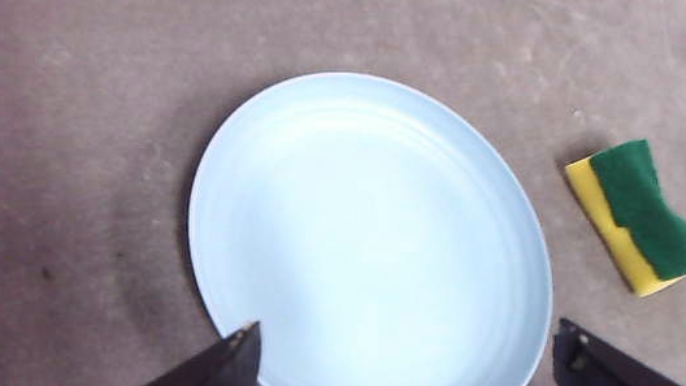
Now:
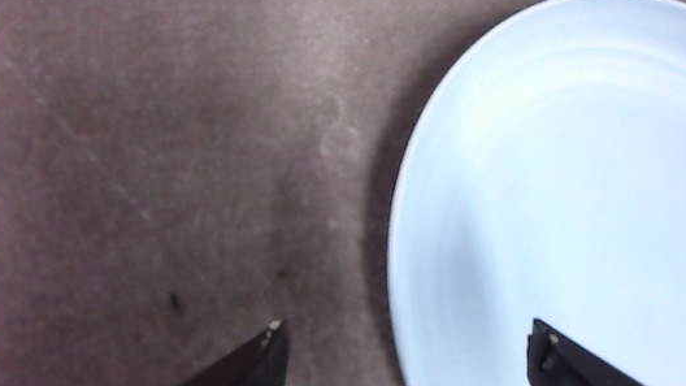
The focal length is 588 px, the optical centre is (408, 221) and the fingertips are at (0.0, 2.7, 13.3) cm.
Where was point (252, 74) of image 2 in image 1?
[94, 131]
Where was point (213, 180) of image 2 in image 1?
[69, 197]
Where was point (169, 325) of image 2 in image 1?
[42, 287]
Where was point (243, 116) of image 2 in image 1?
[88, 157]
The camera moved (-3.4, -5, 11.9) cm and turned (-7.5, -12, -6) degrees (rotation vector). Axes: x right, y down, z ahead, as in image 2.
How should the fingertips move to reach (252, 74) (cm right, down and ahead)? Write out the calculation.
Match in image 1: (94, 131)
Lens distortion: small
Without the rotation = (94, 131) rotated by (7.5, 12, 6) degrees = (245, 36)
Disparity in y = 36 − 74 = -38 px
Pixels from centre = 36 − 221 = -185 px
Depth = (focal length × move down − pixels from centre × move ahead) ÷ disparity = (588 × (-5) − (-185) × 11.9) ÷ (-38) = (-2940 − (-2201.5)) ÷ (-38) = -738.5 ÷ (-38) = 19.4 cm
Right of the camera = (x − centre x) × depth ÷ focal length = (252 − 408) × 19.4 ÷ 588 = -5.1 cm
Down from the camera = (y − centre y) × depth ÷ focal length = (74 − 221) × 19.4 ÷ 588 = -4.8 cm
From the fingertips = (right, down, depth) − fingertips = (-5.1, -4.8, 19.4) − (0.0, 2.7, 13.3) = (-5.1, -7.5, 6.1) cm
If I closed now, would that point be between the fingertips? no
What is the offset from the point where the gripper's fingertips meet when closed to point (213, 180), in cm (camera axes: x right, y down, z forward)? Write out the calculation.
Match in image 1: (69, 197)
Lens distortion: small
Without the rotation = (69, 197) rotated by (7.5, 12, 6) degrees = (221, 98)
Disparity in y = 98 − 180 = -82 px
Pixels from centre = 98 − 221 = -123 px
Depth = (focal length × move down − pixels from centre × move ahead) ÷ disparity = (588 × (-5) − (-123) × 11.9) ÷ (-82) = (-2940 − (-1463.7)) ÷ (-82) = -1476.3 ÷ (-82) = 18.0 cm
Right of the camera = (x − centre x) × depth ÷ focal length = (213 − 408) × 18.0 ÷ 588 = -6.0 cm
Down from the camera = (y − centre y) × depth ÷ focal length = (180 − 221) × 18.0 ÷ 588 = -1.3 cm
From the fingertips = (right, down, depth) − fingertips = (-6.0, -1.3, 18.0) − (0.0, 2.7, 13.3) = (-6.0, -4.0, 4.7) cm
If I closed now, would that point be between the fingertips? no
